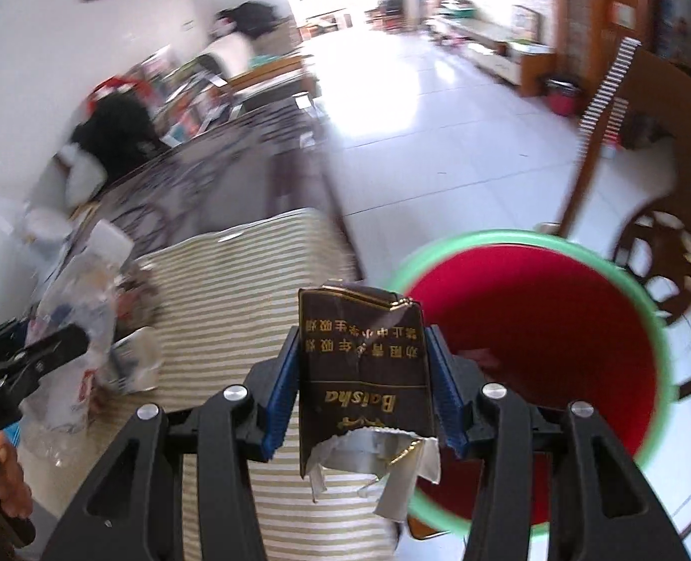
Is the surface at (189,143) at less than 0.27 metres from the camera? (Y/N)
N
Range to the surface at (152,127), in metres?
roughly 0.872 metres
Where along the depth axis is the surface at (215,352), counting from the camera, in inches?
roughly 11.7 inches
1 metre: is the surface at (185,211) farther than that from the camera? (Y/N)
N
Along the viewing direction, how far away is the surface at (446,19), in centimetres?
roughly 230.6 centimetres
